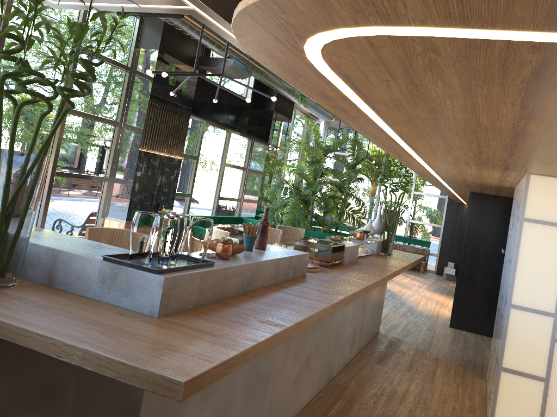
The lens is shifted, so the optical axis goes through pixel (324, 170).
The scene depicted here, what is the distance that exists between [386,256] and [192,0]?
399cm

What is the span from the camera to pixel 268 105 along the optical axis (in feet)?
35.4

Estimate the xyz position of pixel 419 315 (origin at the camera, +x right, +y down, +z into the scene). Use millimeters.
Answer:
(1497, 2285, 7585)

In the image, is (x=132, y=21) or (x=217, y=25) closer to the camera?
(x=217, y=25)

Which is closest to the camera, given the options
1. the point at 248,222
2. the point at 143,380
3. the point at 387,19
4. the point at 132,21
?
the point at 387,19

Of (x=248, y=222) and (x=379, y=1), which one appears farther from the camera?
(x=248, y=222)

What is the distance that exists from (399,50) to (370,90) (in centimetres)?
53

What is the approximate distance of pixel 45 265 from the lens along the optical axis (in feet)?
6.49

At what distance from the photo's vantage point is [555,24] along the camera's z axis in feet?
3.28

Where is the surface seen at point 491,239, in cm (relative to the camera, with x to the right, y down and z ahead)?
(244, 101, 704)

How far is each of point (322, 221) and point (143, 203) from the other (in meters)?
4.38

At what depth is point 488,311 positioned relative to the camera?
6.95 meters

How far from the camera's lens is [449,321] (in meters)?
7.51

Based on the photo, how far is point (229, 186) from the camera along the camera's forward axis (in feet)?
33.7

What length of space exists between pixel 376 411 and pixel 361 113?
260 centimetres

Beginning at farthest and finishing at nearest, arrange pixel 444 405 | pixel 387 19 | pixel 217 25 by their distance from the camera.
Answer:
pixel 444 405
pixel 217 25
pixel 387 19

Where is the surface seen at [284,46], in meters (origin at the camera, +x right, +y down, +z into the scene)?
(-0.12, -0.38, 1.48)

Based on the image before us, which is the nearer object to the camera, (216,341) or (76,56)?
(216,341)

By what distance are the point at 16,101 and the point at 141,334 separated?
110 centimetres

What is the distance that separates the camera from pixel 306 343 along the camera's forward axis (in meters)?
3.47

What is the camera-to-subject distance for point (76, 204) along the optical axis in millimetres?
6526

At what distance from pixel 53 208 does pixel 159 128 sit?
1823 millimetres

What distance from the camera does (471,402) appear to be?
4.31 m
